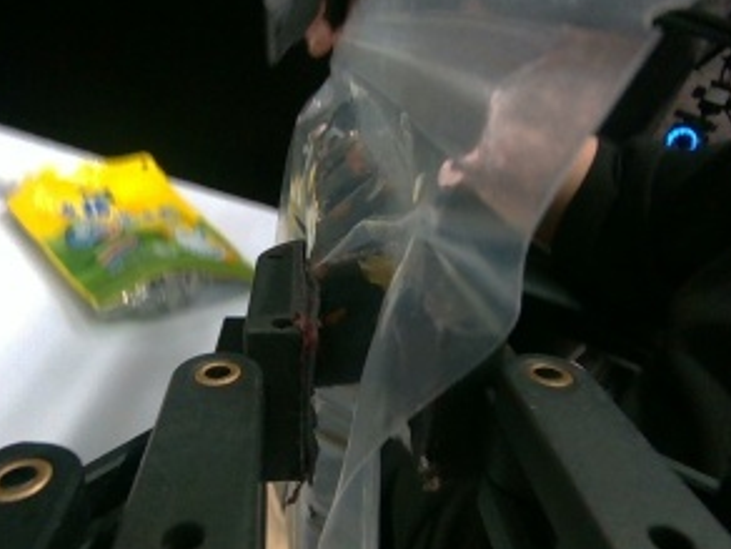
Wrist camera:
Is the spot at pixel 659,91 more than 700 mm from where the picture was taken?
Yes.

Estimate how far from the lens the spot at pixel 709,354 is. Roughly is fine. Tell me briefly.
Estimated at 338 mm.

Of the spot at pixel 86,444 and the spot at pixel 216,211, which sits deeper in the scene? Tell me briefly.
The more distant is the spot at pixel 216,211.

Quick check: how far is the spot at pixel 709,354 from the spot at pixel 66,154? Roughly is fine. Tell me briefly.
Straight line: 551 mm.

